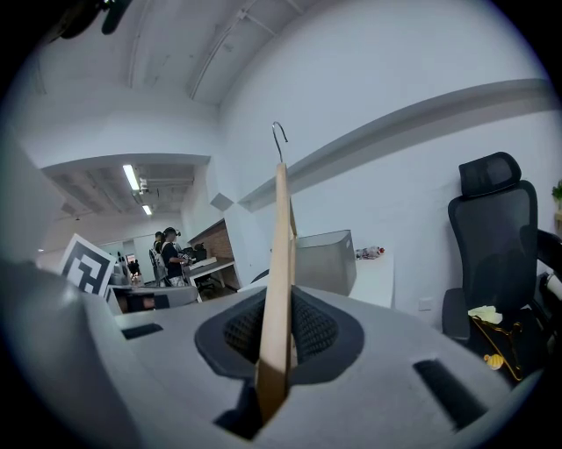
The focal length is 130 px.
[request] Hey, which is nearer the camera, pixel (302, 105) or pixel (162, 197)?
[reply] pixel (302, 105)
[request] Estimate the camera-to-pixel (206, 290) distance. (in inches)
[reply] About 107.9 inches.
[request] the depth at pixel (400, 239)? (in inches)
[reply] Its depth is about 24.0 inches.
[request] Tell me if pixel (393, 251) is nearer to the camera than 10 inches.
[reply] no
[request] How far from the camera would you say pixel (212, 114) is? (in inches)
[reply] 58.5 inches, roughly.
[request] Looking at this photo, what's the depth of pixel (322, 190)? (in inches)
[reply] Pixel (322, 190) sits about 36.1 inches away.
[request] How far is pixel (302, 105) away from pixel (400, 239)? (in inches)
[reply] Approximately 41.5 inches.
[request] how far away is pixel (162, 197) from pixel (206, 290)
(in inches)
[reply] About 147.6 inches apart.
